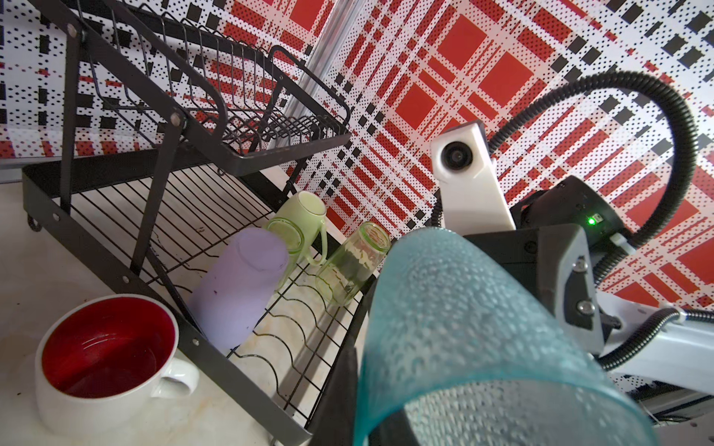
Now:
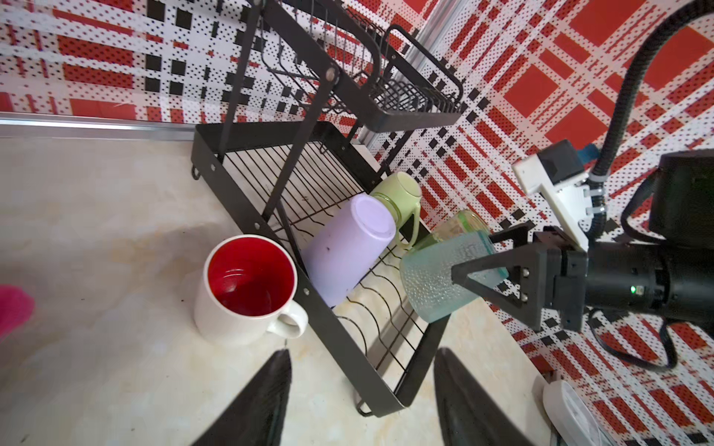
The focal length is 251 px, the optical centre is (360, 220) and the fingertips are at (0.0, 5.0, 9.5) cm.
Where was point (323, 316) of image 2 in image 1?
[218, 365]
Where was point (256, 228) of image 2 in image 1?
[125, 282]
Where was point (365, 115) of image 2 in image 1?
[223, 160]
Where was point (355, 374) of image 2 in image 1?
[263, 418]
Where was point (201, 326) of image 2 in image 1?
[50, 422]
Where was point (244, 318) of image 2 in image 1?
[107, 400]
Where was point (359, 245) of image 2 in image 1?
[249, 284]
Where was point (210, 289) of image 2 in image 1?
[48, 380]
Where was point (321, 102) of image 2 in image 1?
[173, 145]
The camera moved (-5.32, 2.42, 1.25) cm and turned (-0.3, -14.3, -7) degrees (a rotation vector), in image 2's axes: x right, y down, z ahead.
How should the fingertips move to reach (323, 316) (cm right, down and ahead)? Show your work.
In image 1: (218, 365)
Lens distortion: small
Without the rotation = (218, 365) rotated by (0.3, 14.3, 7) degrees = (278, 335)
Parallax in x = 278 − 323 = -45 px
Pixels from centre = 278 − 360 = -82 px
Depth = (focal length × move right − pixels from centre × move ahead) ÷ parallax = (251 × (-5.32) − (-82) × 1.25) ÷ (-45) = (-1335.32 − (-102.5)) ÷ (-45) = -1232.82 ÷ (-45) = 27.4 cm
Right of the camera ≈ -4.1 cm
Down from the camera ≈ 9.8 cm
From the fingertips = (right, down, depth) − fingertips = (-4.1, 9.8, 27.4) − (0.0, 5.0, 9.5) = (-4.1, 4.8, 17.9) cm
Between the fingers? no
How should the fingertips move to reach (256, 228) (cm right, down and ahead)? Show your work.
In image 1: (125, 282)
Lens distortion: small
Without the rotation = (125, 282) rotated by (0.3, 14.3, 7) degrees = (218, 250)
Parallax in x = 218 − 256 = -38 px
Pixels from centre = 218 − 360 = -142 px
Depth = (focal length × move right − pixels from centre × move ahead) ÷ parallax = (251 × (-5.32) − (-142) × 1.25) ÷ (-38) = (-1335.32 − (-177.5)) ÷ (-38) = -1157.82 ÷ (-38) = 30.5 cm
Right of the camera = (x − centre x) × depth ÷ focal length = (256 − 360) × 30.5 ÷ 251 = -12.6 cm
Down from the camera = (y − centre y) × depth ÷ focal length = (228 − 220) × 30.5 ÷ 251 = 1.0 cm
From the fingertips = (right, down, depth) − fingertips = (-12.6, 1.0, 30.5) − (0.0, 5.0, 9.5) = (-12.6, -4.0, 21.0) cm
Between the fingers? no
